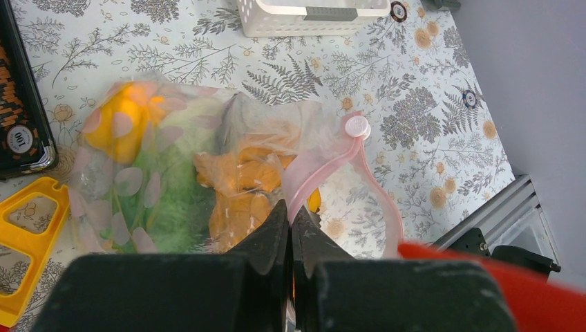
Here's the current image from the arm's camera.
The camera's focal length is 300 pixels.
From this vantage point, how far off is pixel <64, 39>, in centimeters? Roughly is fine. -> Estimated at 33 centimeters.
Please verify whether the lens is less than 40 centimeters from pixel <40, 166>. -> Yes.
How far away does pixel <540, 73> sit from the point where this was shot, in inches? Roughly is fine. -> The depth is 22 inches.
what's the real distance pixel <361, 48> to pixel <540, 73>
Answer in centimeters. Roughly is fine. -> Just about 36 centimeters.
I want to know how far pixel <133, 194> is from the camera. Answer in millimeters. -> I'd estimate 266 millimeters.
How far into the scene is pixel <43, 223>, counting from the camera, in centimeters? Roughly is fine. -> 30 centimeters, roughly.
